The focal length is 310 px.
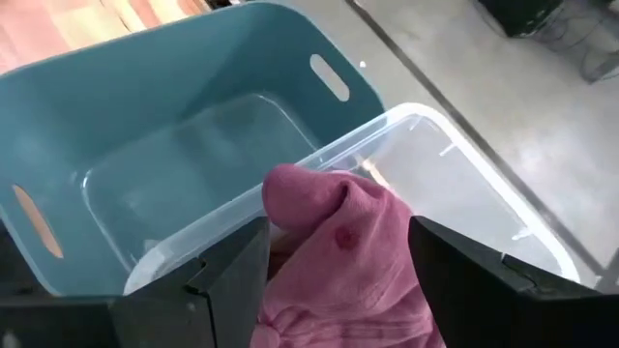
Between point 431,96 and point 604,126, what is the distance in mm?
1295

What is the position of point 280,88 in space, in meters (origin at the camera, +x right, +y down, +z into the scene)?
(-0.042, -0.104, 0.379)

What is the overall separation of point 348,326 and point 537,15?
2.667 meters

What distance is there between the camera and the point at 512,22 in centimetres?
219.7

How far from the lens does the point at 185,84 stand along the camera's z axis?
316 millimetres

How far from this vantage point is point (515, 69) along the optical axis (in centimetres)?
206.9

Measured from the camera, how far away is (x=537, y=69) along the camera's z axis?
7.002ft

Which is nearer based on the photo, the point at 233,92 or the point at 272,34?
the point at 272,34

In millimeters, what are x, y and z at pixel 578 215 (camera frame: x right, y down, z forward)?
(1397, 216, 1644)

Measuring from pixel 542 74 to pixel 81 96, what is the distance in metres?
2.630

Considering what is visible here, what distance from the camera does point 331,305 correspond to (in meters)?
0.141

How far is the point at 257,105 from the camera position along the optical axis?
386mm

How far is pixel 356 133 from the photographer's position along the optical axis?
0.746ft

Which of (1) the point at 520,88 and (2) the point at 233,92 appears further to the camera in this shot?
(1) the point at 520,88

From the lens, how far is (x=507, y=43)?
218.4cm

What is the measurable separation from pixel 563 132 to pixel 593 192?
15.62 inches

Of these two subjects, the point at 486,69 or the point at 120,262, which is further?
the point at 486,69
